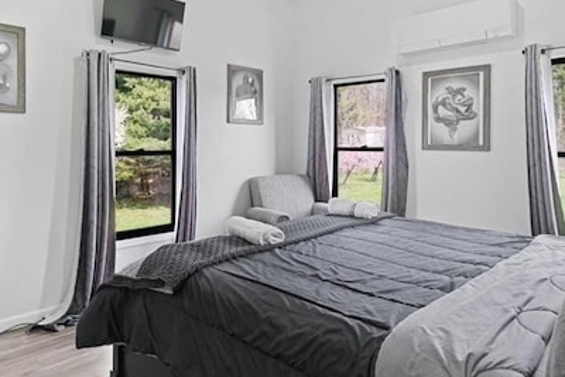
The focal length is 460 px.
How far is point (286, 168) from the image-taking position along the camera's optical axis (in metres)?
5.15

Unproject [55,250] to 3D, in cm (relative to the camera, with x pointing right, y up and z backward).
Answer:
(-167, -46, -327)

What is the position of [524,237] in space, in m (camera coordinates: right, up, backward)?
(1.40, -0.28, -2.77)

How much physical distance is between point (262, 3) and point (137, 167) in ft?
7.22

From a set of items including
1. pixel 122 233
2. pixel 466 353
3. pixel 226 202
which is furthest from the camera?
pixel 226 202

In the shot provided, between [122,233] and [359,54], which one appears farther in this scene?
[359,54]

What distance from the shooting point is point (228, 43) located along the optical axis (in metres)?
4.34

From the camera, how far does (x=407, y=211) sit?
424cm

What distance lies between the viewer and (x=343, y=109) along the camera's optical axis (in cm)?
478

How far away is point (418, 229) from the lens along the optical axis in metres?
3.06

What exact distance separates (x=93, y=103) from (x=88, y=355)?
5.58 feet

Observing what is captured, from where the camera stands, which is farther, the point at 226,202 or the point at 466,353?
the point at 226,202

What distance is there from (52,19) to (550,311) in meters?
3.35

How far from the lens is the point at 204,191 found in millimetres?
4212

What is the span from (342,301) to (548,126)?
2.56 meters

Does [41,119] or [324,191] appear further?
[324,191]

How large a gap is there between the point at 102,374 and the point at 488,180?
123 inches

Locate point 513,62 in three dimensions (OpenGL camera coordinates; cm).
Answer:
(176, 97, -359)

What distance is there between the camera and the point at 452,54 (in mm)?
3884

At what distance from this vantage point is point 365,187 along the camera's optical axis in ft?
15.2

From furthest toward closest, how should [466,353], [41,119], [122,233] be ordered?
[122,233]
[41,119]
[466,353]

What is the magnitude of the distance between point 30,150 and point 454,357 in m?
2.96

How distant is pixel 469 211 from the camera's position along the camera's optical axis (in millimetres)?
3903
